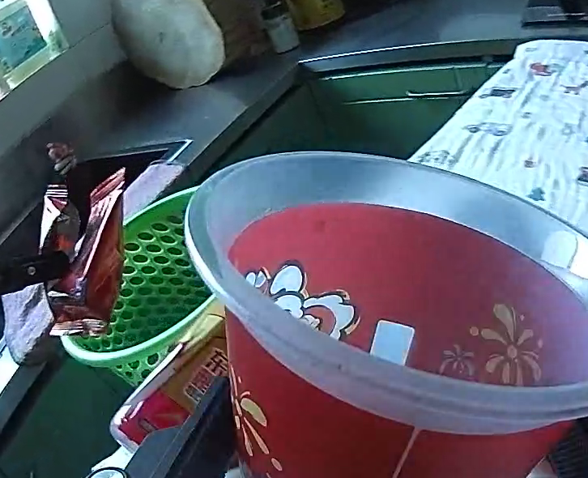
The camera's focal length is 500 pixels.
Along the viewing direction, how far away is the surface at (133, 57)?
[A] 21.6 inches
[B] 46.7 inches
Answer: B
Is the surface at (245, 322) or the surface at (5, 152) the nearer one?
[A] the surface at (245, 322)
[B] the surface at (5, 152)
Answer: A
How far off is the surface at (102, 211) from whoever took this picture?
[A] 22.3 inches
[B] 3.7 inches
[C] 12.3 inches
[D] 6.8 inches
Answer: C
Measured from the camera, is the surface at (419, 74) farther than the surface at (402, 251)?
[A] Yes
[B] No
Answer: A
What is the depth value of the surface at (375, 60)?
[A] 66.8 inches
[B] 35.3 inches
Answer: B
